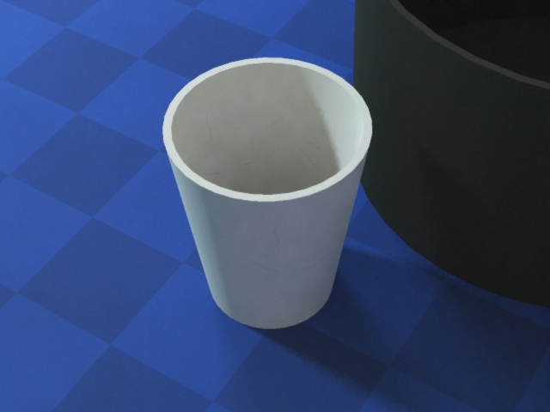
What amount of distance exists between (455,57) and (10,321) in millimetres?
207

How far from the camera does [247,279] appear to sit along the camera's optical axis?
0.381 meters

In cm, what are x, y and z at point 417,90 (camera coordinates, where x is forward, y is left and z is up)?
(37.6, -5.3, 4.3)

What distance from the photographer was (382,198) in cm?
44.1

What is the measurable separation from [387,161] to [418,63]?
2.51 inches

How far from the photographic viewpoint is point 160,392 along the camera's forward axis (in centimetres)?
39.1

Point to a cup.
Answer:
(268,153)

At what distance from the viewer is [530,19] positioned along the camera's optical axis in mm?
539

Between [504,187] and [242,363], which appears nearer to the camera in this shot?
[504,187]

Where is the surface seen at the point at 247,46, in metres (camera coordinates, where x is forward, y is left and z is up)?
(0.532, 0.014, 0.084)

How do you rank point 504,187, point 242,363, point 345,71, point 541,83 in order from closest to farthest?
1. point 541,83
2. point 504,187
3. point 242,363
4. point 345,71

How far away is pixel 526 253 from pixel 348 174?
9.2cm

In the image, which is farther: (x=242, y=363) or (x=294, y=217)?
(x=242, y=363)

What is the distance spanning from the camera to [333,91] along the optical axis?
382 millimetres

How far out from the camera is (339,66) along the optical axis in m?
0.521

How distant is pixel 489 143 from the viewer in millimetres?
364

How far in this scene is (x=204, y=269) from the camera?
403 mm

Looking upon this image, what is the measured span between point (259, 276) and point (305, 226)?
3.4 centimetres
